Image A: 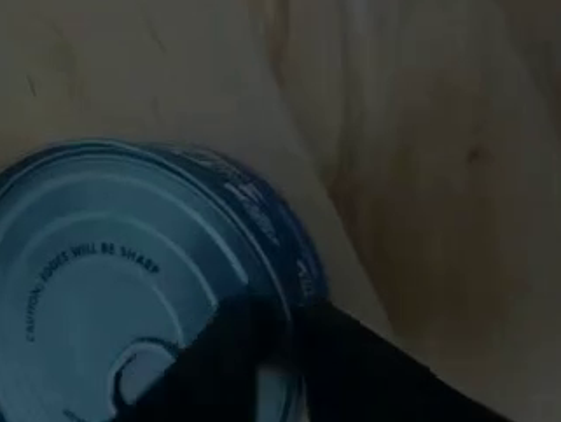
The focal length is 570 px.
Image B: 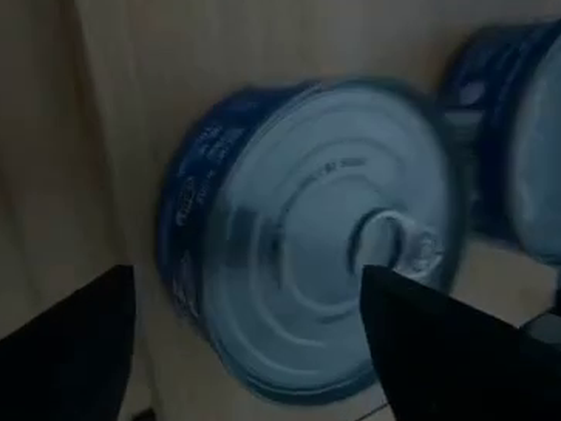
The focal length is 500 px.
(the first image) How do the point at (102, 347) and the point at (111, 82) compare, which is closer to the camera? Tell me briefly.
The point at (102, 347) is in front.
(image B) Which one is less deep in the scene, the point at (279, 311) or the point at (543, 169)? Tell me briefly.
The point at (279, 311) is closest.
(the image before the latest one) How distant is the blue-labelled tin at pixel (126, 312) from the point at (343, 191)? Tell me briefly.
Estimated: 0.050 m.
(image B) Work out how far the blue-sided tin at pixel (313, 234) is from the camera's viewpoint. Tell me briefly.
Close to 0.127 m.
